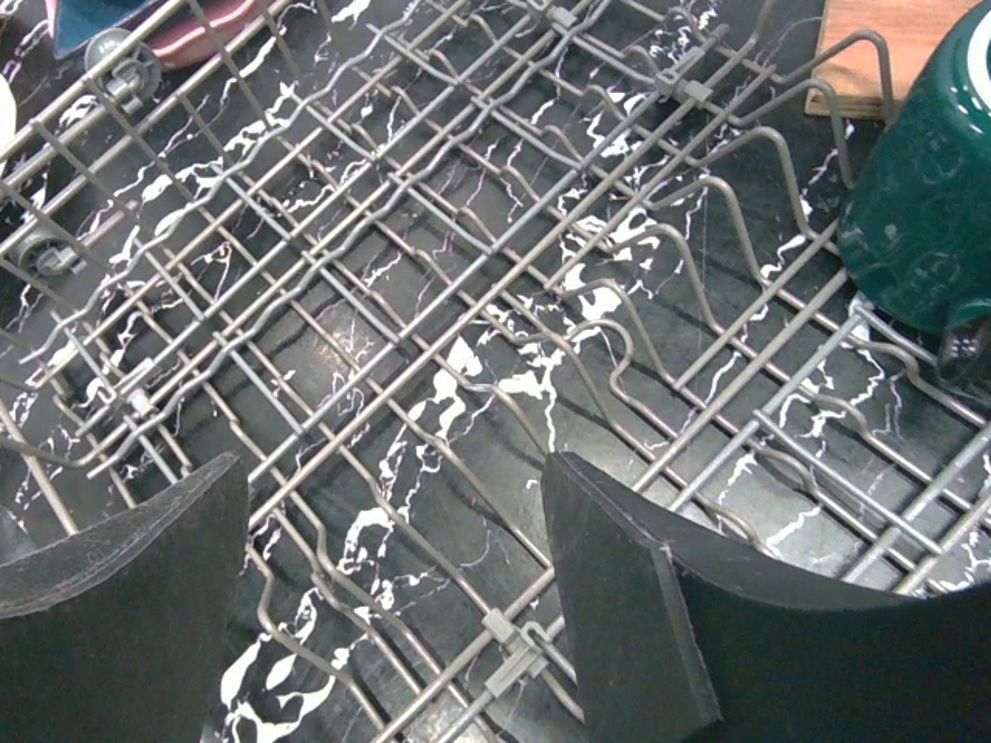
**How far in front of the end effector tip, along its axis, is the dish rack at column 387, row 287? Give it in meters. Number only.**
0.161

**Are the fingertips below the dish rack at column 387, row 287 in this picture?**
yes

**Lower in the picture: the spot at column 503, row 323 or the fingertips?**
the fingertips

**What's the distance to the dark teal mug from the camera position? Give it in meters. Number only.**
0.213

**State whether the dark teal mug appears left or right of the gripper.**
right

